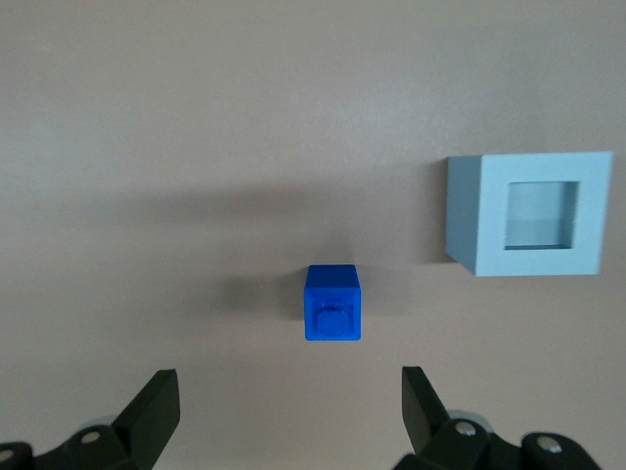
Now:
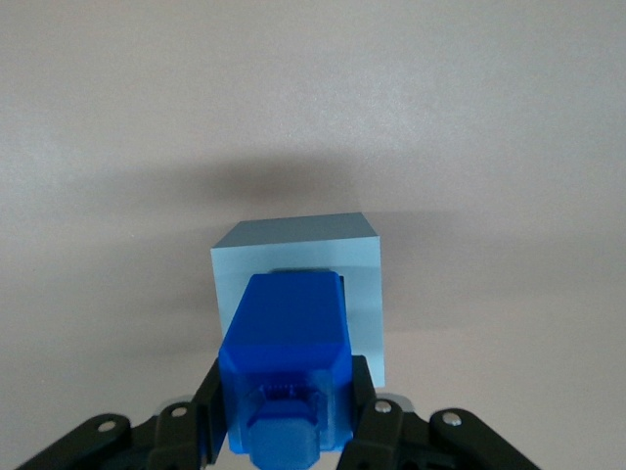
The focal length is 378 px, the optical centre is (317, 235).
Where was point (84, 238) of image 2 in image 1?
[319, 165]
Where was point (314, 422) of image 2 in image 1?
moved
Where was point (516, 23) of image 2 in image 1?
out of view
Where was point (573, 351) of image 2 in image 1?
out of view
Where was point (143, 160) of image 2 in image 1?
[379, 102]
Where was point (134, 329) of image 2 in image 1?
[347, 245]
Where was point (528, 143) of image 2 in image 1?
out of view
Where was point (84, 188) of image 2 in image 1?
[327, 123]
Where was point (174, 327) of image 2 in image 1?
[381, 245]
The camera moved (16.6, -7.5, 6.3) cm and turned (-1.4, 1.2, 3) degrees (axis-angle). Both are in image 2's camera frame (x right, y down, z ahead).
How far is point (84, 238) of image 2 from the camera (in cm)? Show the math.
Match in image 1: (319, 165)
Lens distortion: small
With the camera's turn undone = (319, 165) rotated by (1.4, -1.2, -3) degrees = (307, 156)
Disparity in x = 307 − 84 = 223 px
Pixels from centre = 307 − 317 = -10 px
Depth = (focal length × move right − pixels from centre × move ahead) ÷ disparity = (378 × 16.6 − (-10) × 6.3) ÷ 223 = (6274.8 − (-63)) ÷ 223 = 6337.8 ÷ 223 = 28.4 cm
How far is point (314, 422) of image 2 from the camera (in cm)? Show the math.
Match in image 1: it moved, so can't triangulate
Depth ≈ 11.4 cm
